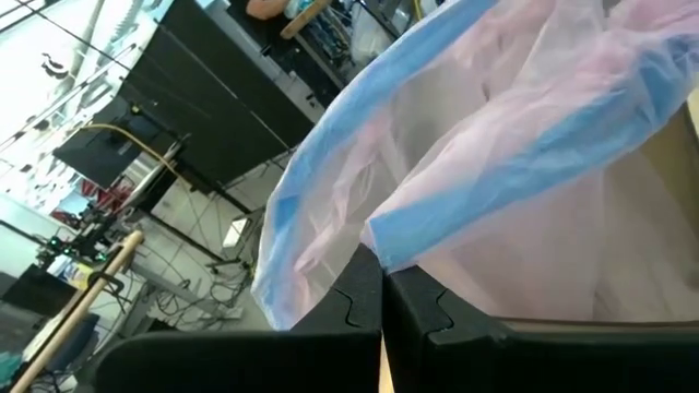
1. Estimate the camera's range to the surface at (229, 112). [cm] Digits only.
355.4
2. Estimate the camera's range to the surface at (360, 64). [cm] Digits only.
268.6
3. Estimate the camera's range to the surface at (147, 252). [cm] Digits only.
248.7
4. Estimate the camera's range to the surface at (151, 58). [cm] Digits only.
323.2
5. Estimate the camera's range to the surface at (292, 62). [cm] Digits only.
276.5
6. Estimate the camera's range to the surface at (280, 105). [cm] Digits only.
344.1
